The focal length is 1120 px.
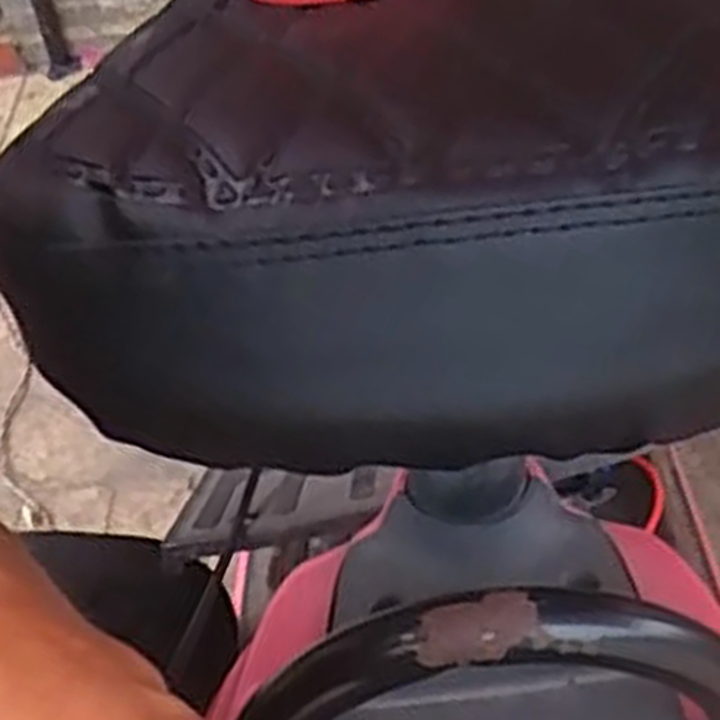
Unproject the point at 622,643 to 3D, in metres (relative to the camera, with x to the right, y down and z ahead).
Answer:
(0.064, 0.069, 0.276)

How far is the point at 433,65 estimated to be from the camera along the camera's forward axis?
231 mm

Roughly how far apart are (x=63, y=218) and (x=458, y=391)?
8.4 cm

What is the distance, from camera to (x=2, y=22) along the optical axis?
2.01 meters

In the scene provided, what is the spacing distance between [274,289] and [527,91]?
6.4 cm

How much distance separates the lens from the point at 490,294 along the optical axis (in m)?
0.20

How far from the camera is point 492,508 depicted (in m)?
0.39

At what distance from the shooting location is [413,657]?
0.28 m

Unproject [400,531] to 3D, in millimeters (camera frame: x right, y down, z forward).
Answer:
(15, 63, 419)

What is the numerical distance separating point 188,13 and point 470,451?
137 mm

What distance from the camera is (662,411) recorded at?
0.21 metres

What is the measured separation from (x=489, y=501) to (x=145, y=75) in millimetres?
202

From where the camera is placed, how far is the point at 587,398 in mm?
206

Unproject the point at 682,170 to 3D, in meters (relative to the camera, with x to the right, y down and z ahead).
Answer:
(0.059, -0.035, 0.200)

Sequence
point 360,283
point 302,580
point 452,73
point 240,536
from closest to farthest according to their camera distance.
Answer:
point 360,283, point 452,73, point 302,580, point 240,536

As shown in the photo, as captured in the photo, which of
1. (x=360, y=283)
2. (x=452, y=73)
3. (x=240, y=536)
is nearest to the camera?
(x=360, y=283)

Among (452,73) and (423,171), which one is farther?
(452,73)

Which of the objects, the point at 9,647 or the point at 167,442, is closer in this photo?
the point at 9,647

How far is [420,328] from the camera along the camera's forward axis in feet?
0.66

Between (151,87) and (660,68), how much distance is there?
108 mm

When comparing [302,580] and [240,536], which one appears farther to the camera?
[240,536]

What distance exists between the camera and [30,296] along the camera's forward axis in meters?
0.24

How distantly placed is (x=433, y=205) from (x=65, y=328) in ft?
0.29
